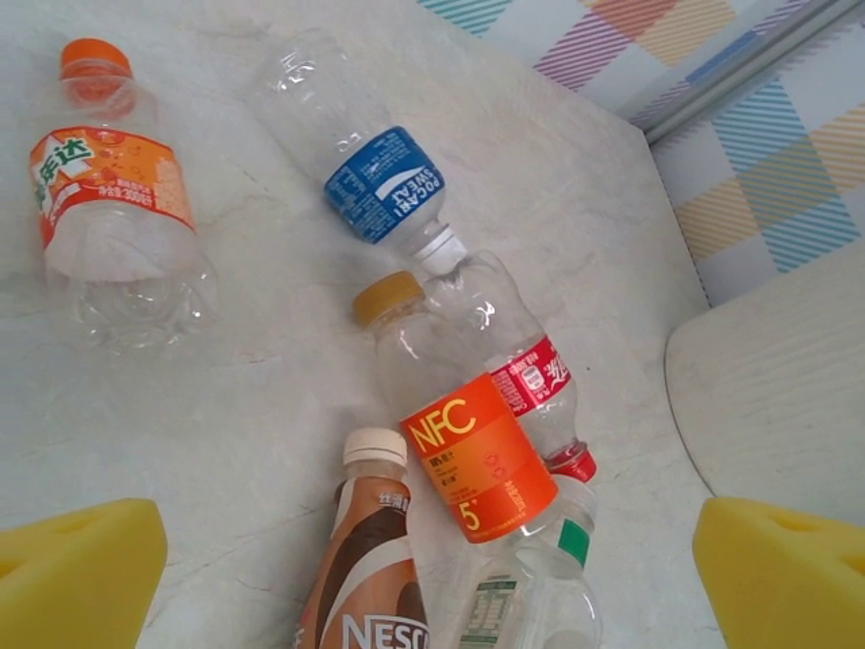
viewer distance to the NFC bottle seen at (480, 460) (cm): 27
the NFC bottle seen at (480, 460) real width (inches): 2
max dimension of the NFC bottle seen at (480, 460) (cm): 15
